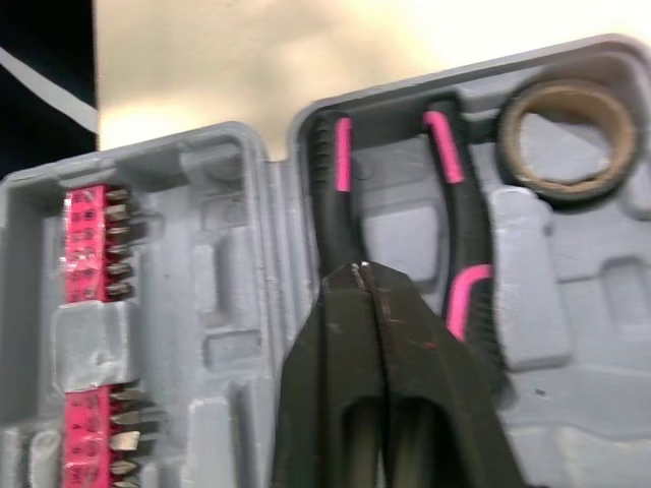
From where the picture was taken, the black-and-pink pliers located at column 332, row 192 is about 5 inches away.
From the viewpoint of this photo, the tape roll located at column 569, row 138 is 5 inches away.
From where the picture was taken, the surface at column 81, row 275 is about 6 inches away.
